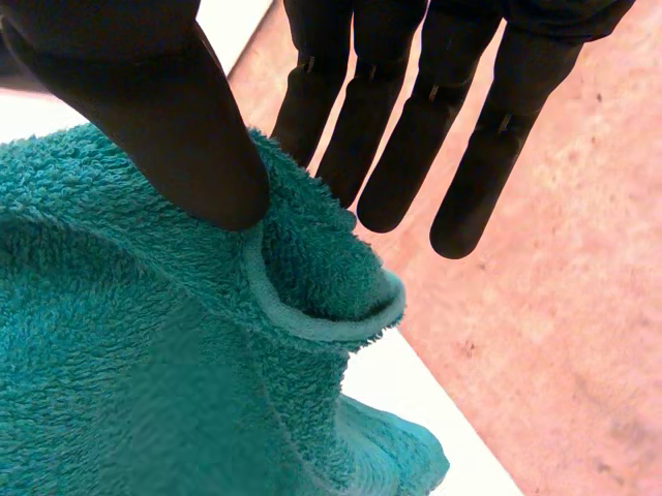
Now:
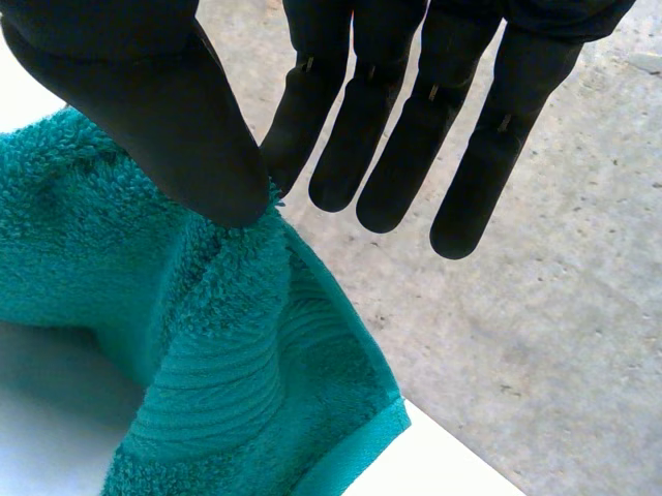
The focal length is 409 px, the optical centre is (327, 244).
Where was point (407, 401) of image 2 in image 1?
[480, 442]
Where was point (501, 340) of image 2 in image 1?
[610, 411]
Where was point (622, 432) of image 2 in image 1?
out of view
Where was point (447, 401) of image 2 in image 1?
[527, 457]
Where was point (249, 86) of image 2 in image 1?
hidden
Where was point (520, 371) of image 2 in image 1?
[629, 456]
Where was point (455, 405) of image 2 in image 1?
[536, 465]
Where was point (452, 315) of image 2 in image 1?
[555, 366]
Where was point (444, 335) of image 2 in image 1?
[540, 385]
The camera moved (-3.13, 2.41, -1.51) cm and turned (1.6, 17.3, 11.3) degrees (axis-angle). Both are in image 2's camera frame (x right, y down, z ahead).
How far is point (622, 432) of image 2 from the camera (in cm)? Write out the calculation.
In image 1: out of view, so can't triangulate
Depth by eye ≈ 53.5 cm
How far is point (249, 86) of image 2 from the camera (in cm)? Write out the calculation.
In image 1: hidden, so can't triangulate
Depth by eye ≈ 71.6 cm
